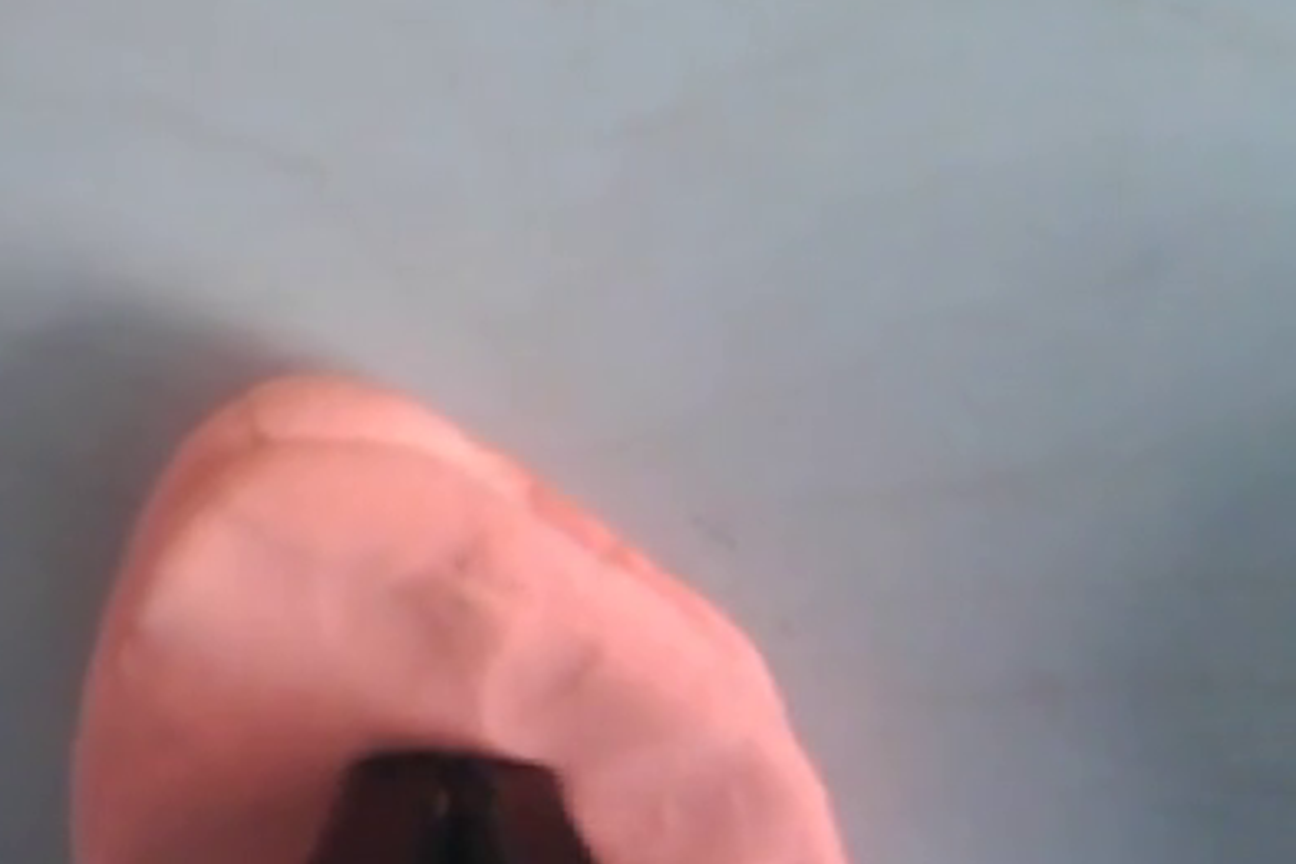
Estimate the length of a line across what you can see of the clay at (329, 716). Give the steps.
True span ≈ 4.9 cm
Opposite edges: (81, 732), (775, 689)
Span in pixels = √((775 − 81)² + (732 − 689)²) = 695 px
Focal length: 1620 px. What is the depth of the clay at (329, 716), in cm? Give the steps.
Depth = focal length × true span ÷ span in pixels = 1620 × 4.9 ÷ 695 = 11.4 cm
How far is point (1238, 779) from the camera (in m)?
0.124
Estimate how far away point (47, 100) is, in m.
0.109
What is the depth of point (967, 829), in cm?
12.6
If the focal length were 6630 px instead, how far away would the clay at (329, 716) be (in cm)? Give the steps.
Depth = focal length × true span ÷ span in pixels = 6630 × 4.9 ÷ 695 = 46.7 cm
